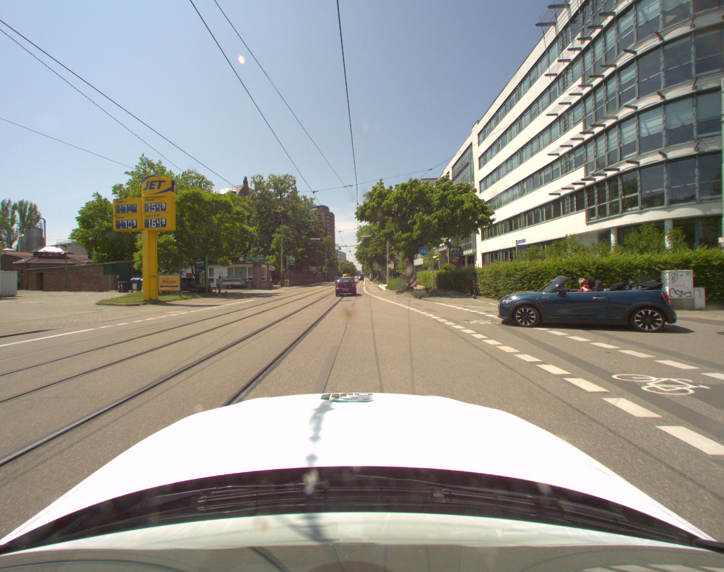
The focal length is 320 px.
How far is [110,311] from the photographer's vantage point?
1605cm

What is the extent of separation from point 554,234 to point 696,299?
15.8 m

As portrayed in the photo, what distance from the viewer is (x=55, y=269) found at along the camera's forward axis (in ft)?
150

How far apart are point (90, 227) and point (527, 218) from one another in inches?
1935

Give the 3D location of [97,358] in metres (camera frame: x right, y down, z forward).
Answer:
(-5.30, 1.42, 6.16)

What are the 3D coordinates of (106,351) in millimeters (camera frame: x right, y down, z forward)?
(-5645, 1421, 6788)

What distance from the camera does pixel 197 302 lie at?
72.0 ft

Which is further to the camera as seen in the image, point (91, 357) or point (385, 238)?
point (385, 238)

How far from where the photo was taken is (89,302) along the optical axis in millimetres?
21060

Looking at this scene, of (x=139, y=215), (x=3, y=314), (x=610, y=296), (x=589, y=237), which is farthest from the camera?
(x=589, y=237)

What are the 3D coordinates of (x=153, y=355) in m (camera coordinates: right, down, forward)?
(-4.24, 1.38, 6.32)

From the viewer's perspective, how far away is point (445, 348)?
22.0 feet

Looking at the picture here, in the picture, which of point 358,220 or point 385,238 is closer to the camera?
point 385,238

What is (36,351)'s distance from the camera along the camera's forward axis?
22.6ft

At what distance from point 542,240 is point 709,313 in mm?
18501

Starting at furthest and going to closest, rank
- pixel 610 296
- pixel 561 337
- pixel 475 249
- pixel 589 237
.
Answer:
pixel 475 249, pixel 589 237, pixel 610 296, pixel 561 337

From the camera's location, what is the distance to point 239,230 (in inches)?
1236

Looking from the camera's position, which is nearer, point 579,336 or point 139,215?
point 579,336

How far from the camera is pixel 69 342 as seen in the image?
7.90 metres

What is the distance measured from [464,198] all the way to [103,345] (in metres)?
21.1

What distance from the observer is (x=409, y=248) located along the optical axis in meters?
21.9

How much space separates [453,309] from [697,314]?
7.45 meters

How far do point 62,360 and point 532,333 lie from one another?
33.9ft
